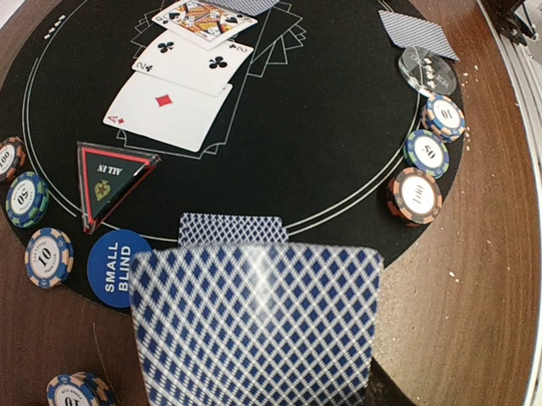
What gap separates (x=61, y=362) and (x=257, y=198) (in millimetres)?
179

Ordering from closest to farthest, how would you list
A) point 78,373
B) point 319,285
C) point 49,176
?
1. point 319,285
2. point 78,373
3. point 49,176

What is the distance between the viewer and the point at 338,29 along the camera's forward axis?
229 millimetres

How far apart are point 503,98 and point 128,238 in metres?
0.39

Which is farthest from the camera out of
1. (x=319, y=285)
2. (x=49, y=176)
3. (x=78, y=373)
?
(x=49, y=176)

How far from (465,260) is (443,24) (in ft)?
0.96

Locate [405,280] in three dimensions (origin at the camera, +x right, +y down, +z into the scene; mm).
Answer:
(85, 46, 175)

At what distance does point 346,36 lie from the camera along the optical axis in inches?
8.93

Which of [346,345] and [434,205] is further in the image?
[434,205]

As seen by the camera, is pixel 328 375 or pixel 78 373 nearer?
pixel 328 375

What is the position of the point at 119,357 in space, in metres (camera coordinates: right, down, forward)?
(-0.100, 0.092, 0.144)

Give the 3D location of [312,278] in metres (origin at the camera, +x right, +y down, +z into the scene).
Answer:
(0.007, 0.015, 0.061)

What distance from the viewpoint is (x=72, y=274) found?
0.15 m

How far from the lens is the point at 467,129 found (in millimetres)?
218

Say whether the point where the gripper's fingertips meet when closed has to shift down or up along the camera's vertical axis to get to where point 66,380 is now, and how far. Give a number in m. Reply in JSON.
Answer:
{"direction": "down", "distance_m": 0.048}

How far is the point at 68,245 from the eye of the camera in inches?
5.94

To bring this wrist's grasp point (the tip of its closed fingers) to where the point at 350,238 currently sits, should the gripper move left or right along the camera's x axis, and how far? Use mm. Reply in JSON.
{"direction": "right", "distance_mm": 44}

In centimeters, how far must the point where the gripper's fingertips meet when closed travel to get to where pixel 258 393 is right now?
3.8

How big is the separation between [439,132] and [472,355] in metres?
0.18

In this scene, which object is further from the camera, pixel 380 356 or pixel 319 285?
pixel 380 356

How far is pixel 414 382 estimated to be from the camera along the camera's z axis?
157 mm

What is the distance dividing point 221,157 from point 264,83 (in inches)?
2.77

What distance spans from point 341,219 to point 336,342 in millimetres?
124

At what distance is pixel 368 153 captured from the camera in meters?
0.19

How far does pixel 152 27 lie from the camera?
211 mm

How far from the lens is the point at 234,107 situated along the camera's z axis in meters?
0.19

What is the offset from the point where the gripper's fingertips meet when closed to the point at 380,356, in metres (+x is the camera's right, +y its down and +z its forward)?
(0.065, 0.041, 0.068)
